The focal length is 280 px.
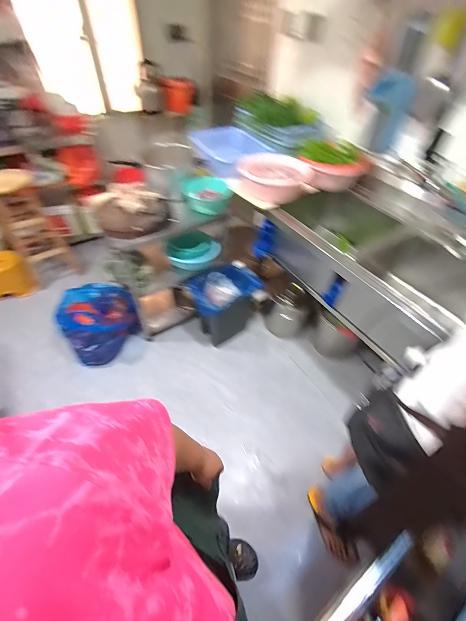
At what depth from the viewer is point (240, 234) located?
1932mm

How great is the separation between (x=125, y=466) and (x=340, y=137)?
1661 mm

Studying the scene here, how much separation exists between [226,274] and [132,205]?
0.59 metres

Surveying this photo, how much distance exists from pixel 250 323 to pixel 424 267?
3.159ft

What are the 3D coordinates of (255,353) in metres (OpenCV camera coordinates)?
(0.138, 0.266, 1.701)

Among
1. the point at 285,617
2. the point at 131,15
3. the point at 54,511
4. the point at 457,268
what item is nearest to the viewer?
the point at 54,511

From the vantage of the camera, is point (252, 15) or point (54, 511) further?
point (252, 15)

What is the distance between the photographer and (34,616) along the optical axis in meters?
0.12

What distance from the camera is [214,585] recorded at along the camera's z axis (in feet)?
0.81

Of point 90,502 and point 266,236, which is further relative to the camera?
point 266,236

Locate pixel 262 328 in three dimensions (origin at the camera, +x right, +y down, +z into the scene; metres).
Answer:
(0.189, 0.112, 1.742)

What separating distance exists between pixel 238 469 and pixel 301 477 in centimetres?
31.9

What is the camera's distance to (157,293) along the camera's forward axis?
1.52 meters

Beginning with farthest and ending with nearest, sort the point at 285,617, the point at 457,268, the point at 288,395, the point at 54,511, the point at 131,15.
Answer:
the point at 131,15 → the point at 288,395 → the point at 457,268 → the point at 285,617 → the point at 54,511

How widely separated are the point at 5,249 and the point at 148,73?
1.67m

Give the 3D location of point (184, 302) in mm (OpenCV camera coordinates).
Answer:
(-289, -46, 1640)

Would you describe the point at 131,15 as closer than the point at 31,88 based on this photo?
No

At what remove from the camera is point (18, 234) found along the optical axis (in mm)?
1800

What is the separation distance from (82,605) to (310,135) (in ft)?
5.76

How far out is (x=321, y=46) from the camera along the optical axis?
1390 mm

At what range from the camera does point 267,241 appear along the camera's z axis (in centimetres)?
152.8

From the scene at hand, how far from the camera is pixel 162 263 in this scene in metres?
1.41

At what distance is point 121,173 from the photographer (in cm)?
199.2
